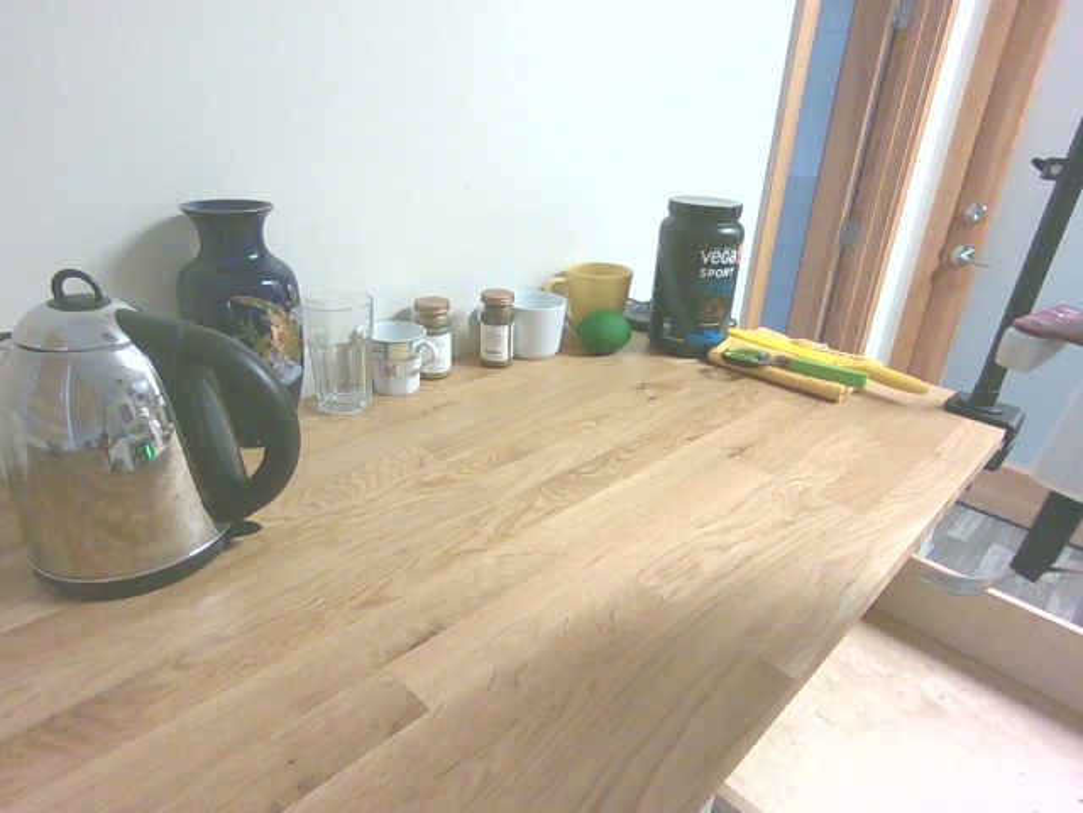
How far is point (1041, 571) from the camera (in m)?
0.45
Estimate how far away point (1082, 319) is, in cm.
40.5
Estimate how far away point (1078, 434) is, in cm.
35.2
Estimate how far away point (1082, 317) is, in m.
0.41
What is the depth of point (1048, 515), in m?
0.44
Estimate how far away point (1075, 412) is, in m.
0.35
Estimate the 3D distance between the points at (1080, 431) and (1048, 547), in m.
0.14
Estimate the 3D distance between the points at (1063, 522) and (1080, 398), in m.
0.13
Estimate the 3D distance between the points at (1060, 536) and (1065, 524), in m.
0.01
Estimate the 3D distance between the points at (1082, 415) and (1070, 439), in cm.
1.4
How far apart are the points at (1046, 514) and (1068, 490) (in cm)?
9.8
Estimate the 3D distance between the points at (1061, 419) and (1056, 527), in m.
0.12
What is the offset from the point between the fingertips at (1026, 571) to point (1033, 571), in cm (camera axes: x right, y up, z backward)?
-0.3, 0.3, 1.0
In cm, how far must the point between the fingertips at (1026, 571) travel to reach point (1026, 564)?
1.2
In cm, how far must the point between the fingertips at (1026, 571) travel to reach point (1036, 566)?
1.5
